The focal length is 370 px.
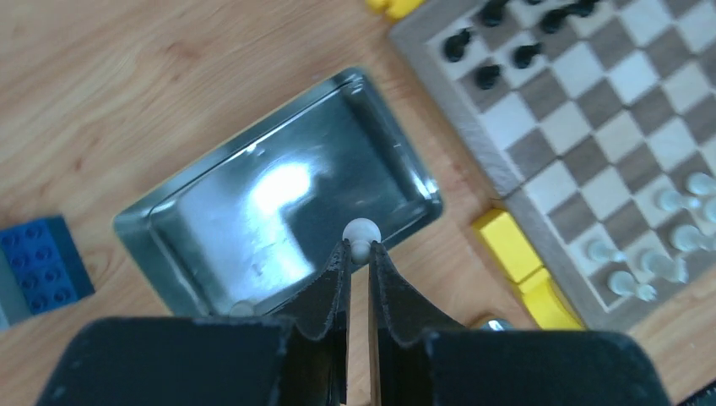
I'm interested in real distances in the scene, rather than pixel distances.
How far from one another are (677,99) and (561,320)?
0.19 m

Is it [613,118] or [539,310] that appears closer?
[613,118]

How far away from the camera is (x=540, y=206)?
264 millimetres

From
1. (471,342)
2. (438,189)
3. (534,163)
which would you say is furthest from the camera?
(438,189)

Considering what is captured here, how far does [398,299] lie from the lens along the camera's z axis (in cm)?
8.8

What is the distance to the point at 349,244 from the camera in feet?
0.46

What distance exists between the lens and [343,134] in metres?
0.28

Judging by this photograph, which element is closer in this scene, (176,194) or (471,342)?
(471,342)

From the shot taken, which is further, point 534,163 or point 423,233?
point 423,233

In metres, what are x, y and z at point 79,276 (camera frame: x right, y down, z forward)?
(-0.209, 0.051, 0.265)

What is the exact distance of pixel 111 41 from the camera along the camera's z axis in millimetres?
261

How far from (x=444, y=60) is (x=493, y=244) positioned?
0.14 meters

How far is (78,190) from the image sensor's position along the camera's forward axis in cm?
26.8

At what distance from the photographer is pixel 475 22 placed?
251 mm

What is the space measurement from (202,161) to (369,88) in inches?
5.25

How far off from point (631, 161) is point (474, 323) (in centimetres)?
17.0

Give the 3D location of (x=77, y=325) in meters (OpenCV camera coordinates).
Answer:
(-0.220, 0.091, 0.276)

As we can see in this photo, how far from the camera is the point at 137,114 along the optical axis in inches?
10.48

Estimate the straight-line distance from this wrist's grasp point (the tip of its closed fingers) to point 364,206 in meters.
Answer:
0.13

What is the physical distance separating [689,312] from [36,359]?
529mm

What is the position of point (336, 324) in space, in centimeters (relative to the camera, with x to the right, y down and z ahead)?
(-0.6, 2.3, 7.3)

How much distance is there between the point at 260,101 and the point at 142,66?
0.09 meters

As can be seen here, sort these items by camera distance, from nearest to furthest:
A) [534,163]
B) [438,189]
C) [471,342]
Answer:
[471,342]
[534,163]
[438,189]

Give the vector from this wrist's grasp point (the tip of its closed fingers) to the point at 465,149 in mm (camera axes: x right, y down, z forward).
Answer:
(74, -58, 112)

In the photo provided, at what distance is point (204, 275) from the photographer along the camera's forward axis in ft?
0.91

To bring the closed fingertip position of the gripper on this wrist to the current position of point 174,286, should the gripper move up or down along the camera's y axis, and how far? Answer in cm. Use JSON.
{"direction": "down", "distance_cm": 4.3}

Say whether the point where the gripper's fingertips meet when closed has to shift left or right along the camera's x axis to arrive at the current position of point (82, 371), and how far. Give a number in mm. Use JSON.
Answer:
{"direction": "left", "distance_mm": 23}
